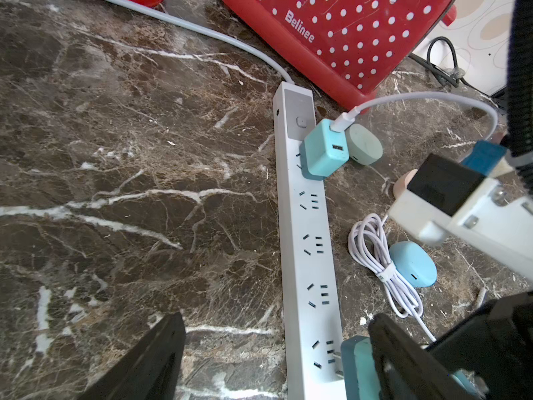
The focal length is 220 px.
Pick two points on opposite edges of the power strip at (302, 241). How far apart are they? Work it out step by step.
Actual size ≈ 4.9 cm
Endpoints: (280, 242), (330, 240)
Size in the image = √((330 − 280)² + (242 − 240)²) = 50 px
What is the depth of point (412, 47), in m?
0.254
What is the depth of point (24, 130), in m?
0.178
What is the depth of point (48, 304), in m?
0.153
